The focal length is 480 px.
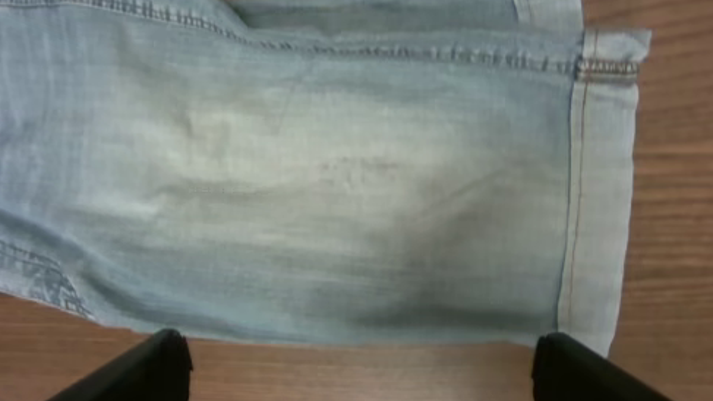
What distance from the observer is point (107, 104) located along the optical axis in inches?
12.59

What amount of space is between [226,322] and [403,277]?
128 millimetres

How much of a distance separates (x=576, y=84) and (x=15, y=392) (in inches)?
18.50

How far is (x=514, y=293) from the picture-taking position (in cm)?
29.9

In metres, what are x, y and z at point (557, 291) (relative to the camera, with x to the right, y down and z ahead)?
(0.124, 0.057, 0.294)

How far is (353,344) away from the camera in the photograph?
32.3cm

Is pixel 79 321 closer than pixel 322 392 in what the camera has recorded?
No

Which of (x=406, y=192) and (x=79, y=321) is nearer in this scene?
(x=406, y=192)

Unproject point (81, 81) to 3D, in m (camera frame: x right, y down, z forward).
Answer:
(-0.189, -0.082, 0.322)

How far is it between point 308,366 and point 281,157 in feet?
0.477

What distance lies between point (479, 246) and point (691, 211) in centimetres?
12.4

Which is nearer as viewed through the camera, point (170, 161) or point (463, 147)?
point (463, 147)

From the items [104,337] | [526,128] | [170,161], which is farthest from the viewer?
[104,337]

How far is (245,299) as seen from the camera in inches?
12.74

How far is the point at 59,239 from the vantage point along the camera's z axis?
341 millimetres

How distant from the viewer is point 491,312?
0.303 meters

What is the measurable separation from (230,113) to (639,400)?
27.9 centimetres

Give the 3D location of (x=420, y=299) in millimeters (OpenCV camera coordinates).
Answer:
(42, 64, 309)

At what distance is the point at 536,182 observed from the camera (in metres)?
0.289

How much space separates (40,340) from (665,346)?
44.1 centimetres

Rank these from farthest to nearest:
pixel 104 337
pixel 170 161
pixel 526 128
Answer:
pixel 104 337 > pixel 170 161 > pixel 526 128

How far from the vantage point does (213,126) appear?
12.10 inches

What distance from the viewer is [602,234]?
28.6 cm
